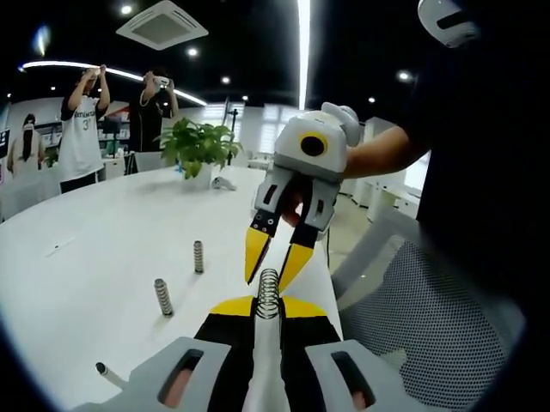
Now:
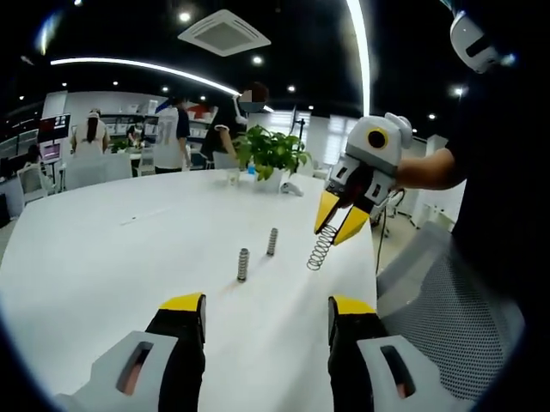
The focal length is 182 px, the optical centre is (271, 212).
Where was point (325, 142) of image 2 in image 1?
[259, 132]
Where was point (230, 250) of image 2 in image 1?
[154, 271]
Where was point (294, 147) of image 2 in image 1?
[223, 138]
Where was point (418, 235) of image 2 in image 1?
[376, 225]
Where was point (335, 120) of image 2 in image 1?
[270, 109]
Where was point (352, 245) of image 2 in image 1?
hidden
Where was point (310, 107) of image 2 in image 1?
[244, 98]
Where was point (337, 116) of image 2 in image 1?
[272, 104]
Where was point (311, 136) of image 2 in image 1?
[245, 126]
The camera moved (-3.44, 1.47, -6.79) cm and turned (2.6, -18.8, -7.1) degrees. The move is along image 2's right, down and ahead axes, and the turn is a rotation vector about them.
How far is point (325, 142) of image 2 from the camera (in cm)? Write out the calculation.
In image 1: (259, 132)
Lens distortion: too large to triangulate
Depth ≈ 469.2 cm
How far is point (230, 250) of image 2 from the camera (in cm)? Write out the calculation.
In image 1: (154, 271)
Lens distortion: too large to triangulate
Depth ≈ 36.1 cm
